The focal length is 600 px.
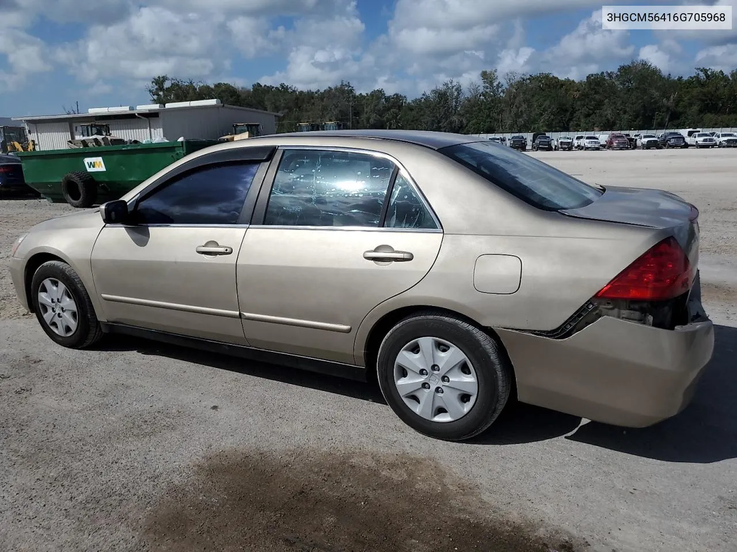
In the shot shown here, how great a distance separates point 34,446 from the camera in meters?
3.40

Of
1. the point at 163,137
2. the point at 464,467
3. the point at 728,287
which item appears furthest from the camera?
the point at 163,137

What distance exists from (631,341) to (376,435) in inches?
58.8

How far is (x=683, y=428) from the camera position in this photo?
11.3ft

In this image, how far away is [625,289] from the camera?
2760mm

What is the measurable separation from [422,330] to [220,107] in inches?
1196

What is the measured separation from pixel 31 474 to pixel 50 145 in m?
38.7

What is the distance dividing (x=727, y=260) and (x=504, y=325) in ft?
18.9

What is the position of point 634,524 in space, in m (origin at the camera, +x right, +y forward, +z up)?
(1.16, 2.63, -1.09)

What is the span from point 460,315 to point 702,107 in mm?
86853

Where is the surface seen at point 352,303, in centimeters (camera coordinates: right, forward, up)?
(-9, 339, -16)

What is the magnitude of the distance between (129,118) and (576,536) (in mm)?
33222

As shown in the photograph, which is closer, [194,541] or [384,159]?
[194,541]

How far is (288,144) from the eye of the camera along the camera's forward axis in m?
3.83

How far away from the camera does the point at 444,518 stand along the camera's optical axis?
2.71m

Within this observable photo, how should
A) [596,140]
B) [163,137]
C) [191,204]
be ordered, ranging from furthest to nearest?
[596,140] > [163,137] > [191,204]

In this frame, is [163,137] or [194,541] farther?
[163,137]

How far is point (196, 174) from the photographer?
4.10 metres

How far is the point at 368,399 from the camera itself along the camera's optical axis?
3.96m

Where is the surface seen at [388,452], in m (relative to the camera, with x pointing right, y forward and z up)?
(0.11, 3.28, -0.96)

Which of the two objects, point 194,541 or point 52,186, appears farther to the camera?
point 52,186

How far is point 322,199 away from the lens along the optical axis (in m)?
3.59

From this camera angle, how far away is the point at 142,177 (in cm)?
1374
